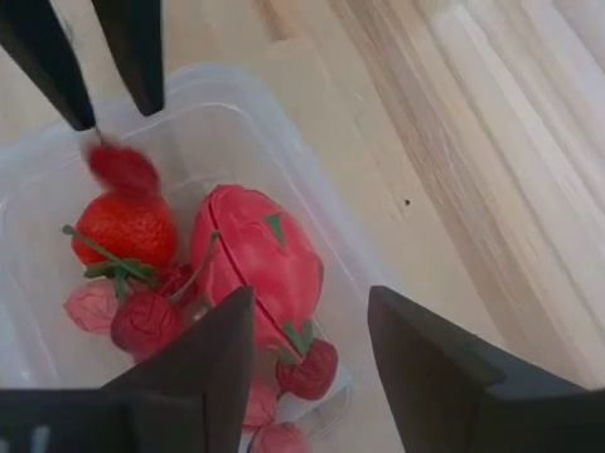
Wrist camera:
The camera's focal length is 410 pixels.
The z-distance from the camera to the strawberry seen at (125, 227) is 0.153 meters.
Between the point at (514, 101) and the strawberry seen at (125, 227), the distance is 0.223 meters.
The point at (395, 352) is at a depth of 0.089 meters.
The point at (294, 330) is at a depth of 0.146 meters.
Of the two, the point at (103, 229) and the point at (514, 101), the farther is the point at (514, 101).
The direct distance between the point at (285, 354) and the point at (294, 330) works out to 0.010 meters.
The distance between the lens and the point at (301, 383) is 0.157 meters.
